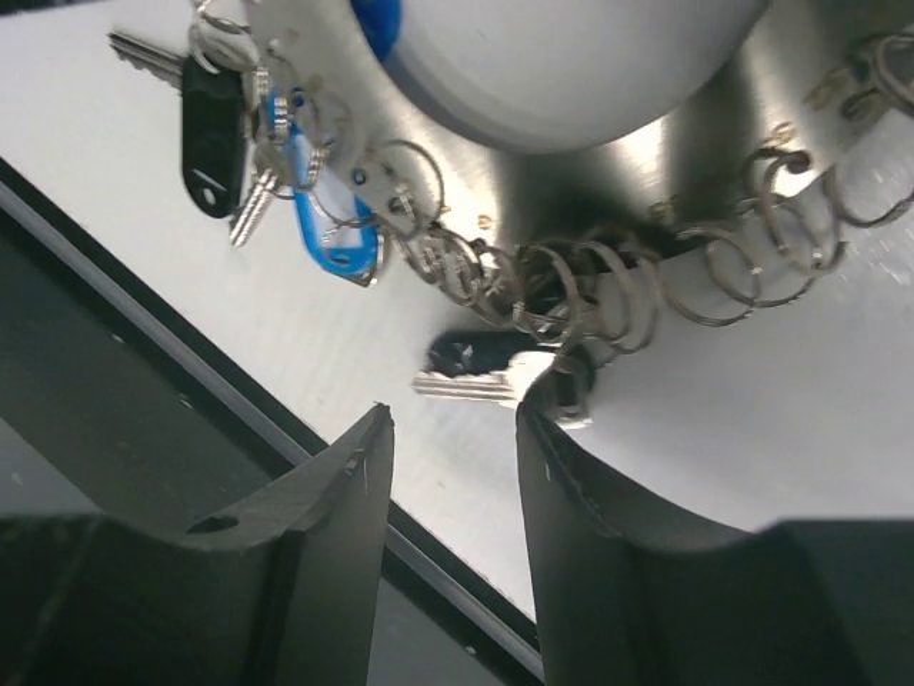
### Next: overall length of the small black-headed key near <214, 103>.
A: 12 cm B: 7 cm C: 4 cm
C

### Could you figure out which of the small black-headed key near <214, 103> and the black strip near <446, 563> is farther away?
A: the black strip B: the small black-headed key
A

